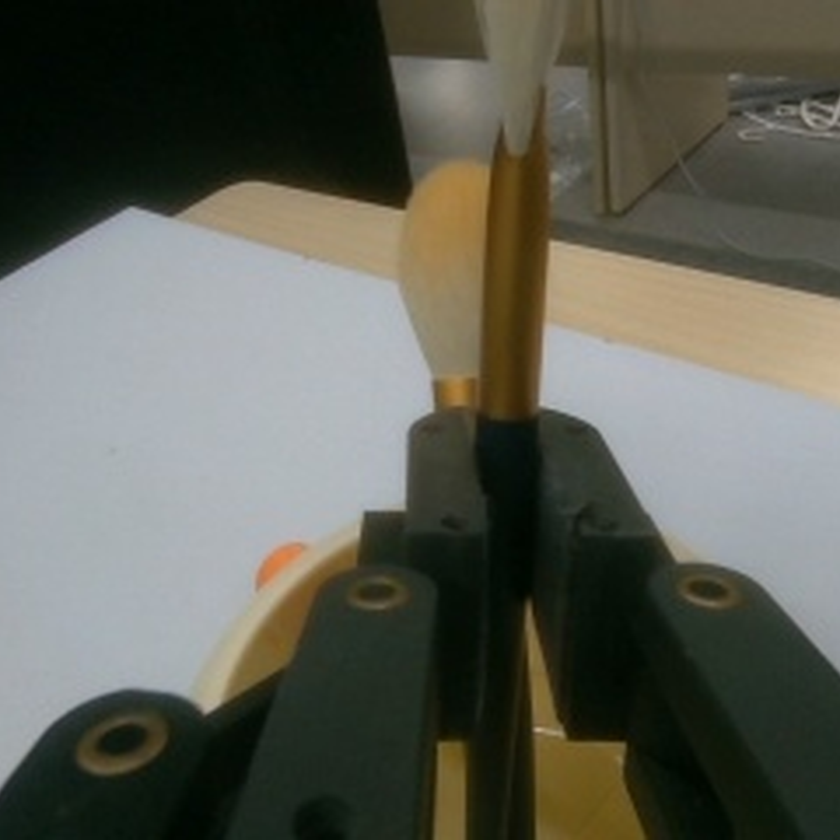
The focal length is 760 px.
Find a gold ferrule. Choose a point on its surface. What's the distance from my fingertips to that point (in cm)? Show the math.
Where the fingertips would meet: pixel (485, 464), depth ≈ 11.2 cm
Gold ferrule: pixel (516, 243), depth ≈ 8.7 cm
Forward = object depth − fingertip depth = 8.7 − 11.2 = -2.5 cm
Right of the fingertips ≈ 0.2 cm
Down from the fingertips ≈ -2.7 cm
Straight-line distance = √(forward² + right² + down²) = √((-2.5)² + 0.2² + (-2.7)²) = 3.7 cm
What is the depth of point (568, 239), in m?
1.707
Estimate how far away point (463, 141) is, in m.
2.233
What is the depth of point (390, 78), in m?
1.418
